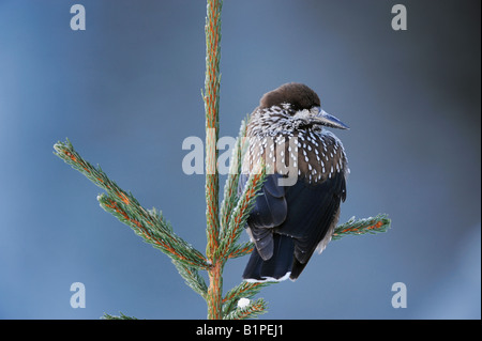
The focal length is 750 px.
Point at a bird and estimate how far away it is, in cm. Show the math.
Location: (304, 183)
Edges: (283, 279), (300, 84)
Size in pixels = √((300 − 283)² + (279 − 84)²) = 196 px
Real size ≈ 23.9 cm
Distance = focal length × real size ÷ size in pixels = 750 × 23.9 ÷ 196 = 91.5 cm
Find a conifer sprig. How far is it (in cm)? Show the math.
Location: (134, 212)
Edges: (55, 144), (205, 268)
Size in pixels = √((205 − 55)² + (268 − 144)²) = 195 px
Real size ≈ 18.1 cm
Distance = focal length × real size ÷ size in pixels = 750 × 18.1 ÷ 195 = 69.6 cm
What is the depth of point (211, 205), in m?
0.718
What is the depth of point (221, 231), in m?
0.709
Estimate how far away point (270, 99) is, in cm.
100.2
